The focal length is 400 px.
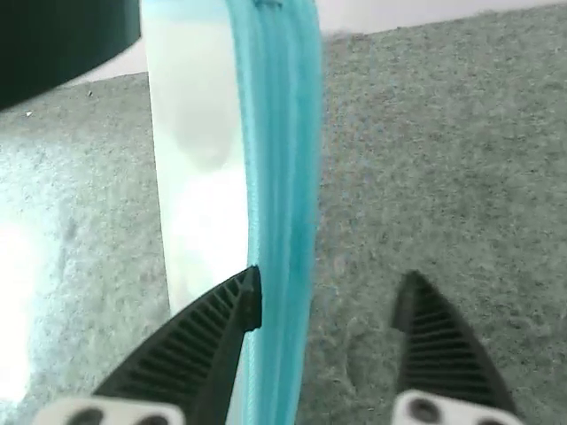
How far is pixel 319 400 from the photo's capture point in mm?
233

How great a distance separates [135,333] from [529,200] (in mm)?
288

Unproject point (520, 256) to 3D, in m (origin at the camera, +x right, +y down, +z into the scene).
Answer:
(0.133, 0.025, 0.234)

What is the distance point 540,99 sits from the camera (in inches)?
11.26

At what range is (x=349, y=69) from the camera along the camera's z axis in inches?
14.80

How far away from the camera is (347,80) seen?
36.9 cm

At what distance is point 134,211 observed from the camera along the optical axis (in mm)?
386

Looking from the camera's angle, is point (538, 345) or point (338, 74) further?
point (338, 74)

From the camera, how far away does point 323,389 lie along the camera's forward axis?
23.5 centimetres

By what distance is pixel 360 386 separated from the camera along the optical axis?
0.750 ft

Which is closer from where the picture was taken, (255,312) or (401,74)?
(255,312)

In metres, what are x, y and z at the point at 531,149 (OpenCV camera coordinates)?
(0.160, -0.043, 0.268)

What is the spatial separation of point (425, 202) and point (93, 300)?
10.97 inches

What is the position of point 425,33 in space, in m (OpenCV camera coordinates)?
(0.120, -0.161, 0.358)

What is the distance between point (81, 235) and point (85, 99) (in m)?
0.222

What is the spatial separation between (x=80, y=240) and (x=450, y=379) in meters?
0.385

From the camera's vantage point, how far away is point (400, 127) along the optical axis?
12.49 inches

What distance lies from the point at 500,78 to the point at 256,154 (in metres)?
0.254

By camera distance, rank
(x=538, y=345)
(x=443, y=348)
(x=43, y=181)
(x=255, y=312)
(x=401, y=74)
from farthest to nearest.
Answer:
(x=43, y=181) > (x=401, y=74) > (x=538, y=345) > (x=255, y=312) > (x=443, y=348)

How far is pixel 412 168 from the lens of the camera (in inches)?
11.49

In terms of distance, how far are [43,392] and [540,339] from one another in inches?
13.49

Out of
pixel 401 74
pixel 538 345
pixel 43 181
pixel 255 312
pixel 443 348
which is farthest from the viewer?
pixel 43 181

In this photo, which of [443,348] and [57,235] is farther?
[57,235]
